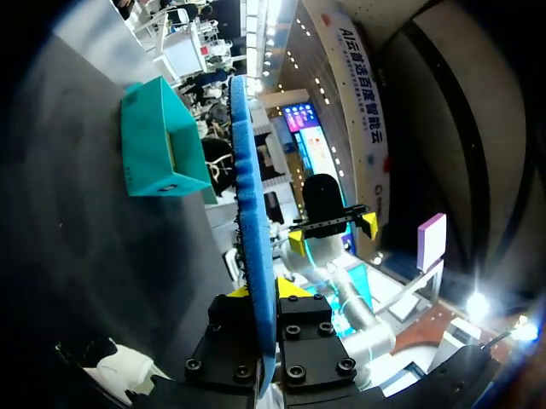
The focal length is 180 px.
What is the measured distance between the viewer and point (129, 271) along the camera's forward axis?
0.265 m

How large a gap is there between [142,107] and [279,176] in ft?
20.832

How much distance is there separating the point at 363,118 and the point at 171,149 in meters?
5.610

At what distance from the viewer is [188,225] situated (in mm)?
672

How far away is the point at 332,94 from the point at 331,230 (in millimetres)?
6599

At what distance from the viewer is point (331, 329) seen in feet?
0.202

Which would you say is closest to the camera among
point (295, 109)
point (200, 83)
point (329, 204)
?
point (329, 204)

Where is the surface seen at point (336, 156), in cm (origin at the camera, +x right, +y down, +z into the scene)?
(243.1, -196.3, 626.5)

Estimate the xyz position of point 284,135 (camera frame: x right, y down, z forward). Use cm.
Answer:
(48.6, -274.5, 641.0)

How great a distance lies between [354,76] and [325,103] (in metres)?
1.756

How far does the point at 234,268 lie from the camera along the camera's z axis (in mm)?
3233

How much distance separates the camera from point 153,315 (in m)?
0.277

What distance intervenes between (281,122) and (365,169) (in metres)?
3.572

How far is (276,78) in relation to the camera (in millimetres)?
6053

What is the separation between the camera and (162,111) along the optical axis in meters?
0.320

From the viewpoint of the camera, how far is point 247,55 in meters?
4.489

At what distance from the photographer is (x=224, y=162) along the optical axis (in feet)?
5.663

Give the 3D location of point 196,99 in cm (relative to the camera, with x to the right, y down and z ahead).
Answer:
(-197.6, -289.1, 383.1)

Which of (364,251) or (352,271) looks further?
(364,251)

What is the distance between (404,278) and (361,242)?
232.3cm

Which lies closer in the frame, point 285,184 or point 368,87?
point 368,87

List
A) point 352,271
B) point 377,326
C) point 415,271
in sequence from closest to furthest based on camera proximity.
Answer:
point 377,326, point 352,271, point 415,271

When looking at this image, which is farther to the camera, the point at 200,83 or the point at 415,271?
the point at 200,83
